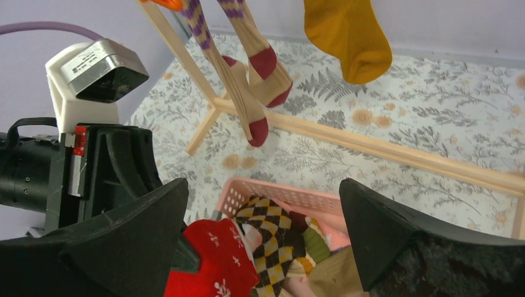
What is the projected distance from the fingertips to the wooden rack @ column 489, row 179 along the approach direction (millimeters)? 135 mm
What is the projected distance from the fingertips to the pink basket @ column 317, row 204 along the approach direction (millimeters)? 136 mm
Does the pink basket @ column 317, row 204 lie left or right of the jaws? right
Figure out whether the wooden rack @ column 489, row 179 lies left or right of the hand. right
